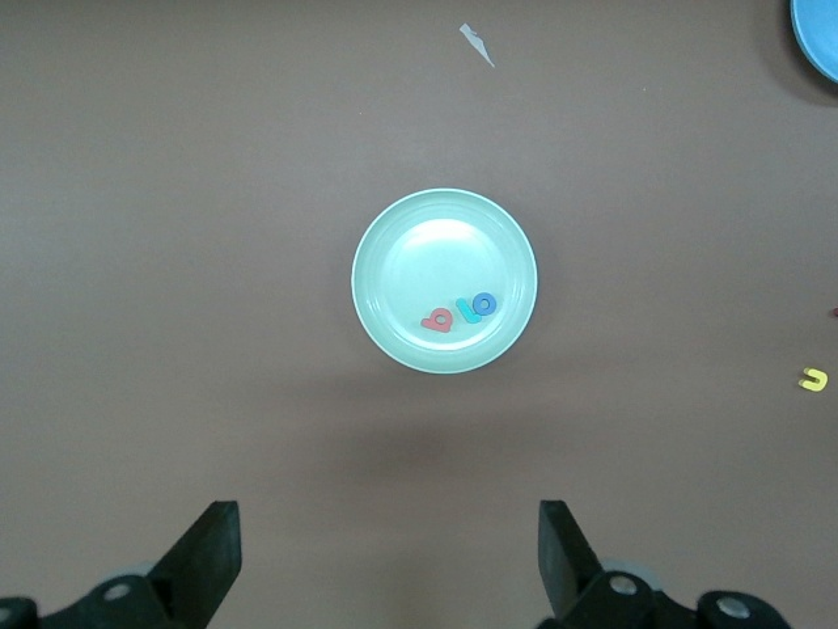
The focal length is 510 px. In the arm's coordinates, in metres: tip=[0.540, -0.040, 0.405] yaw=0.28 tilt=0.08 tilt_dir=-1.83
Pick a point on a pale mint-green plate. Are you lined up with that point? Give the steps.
Pale mint-green plate: at (443, 267)
Going straight down, the gripper lands at: (428, 319)
Gap right in the picture ≈ 0.017 m
Gap up in the picture ≈ 0.056 m
Picture right, in the arm's axes = (cos(yaw), sin(yaw)) = (cos(0.28), sin(0.28)) = (0.961, 0.276)
Picture up, in the arm's axes = (-sin(yaw), cos(yaw)) = (-0.276, 0.961)
Move = gap right × picture right + gap up × picture up = 0.017 × (0.961, 0.276) + 0.056 × (-0.276, 0.961) = (0.001, 0.059) m
Target = tip + move = (0.540, -0.040) + (0.001, 0.059) = (0.541, 0.019) m
Distance to move = √(0.001² + 0.059²) = 0.059 m
Lined up (within 0.02 m)? 0.059 ≥ 0.02, so no
